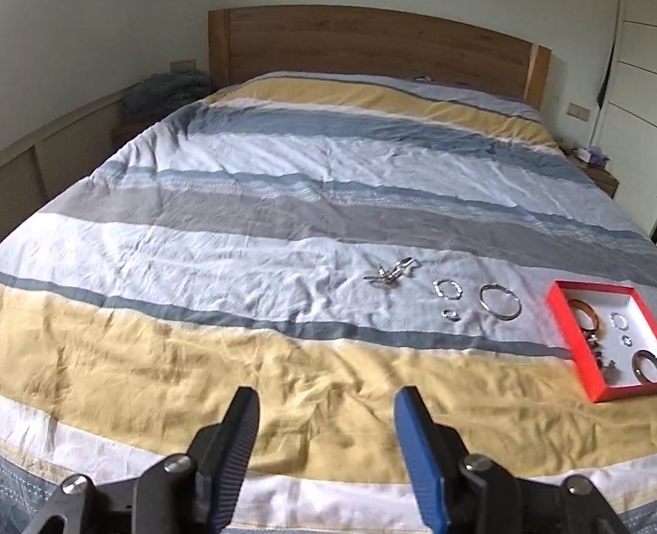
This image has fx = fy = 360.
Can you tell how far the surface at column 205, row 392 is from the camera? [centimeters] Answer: 34 cm
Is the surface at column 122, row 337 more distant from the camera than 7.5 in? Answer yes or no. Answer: yes
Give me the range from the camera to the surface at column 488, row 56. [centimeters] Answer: 157 cm
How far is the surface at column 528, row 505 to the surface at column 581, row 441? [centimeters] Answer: 38 cm
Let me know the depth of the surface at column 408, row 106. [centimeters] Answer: 140 cm
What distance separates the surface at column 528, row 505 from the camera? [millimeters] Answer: 60 mm
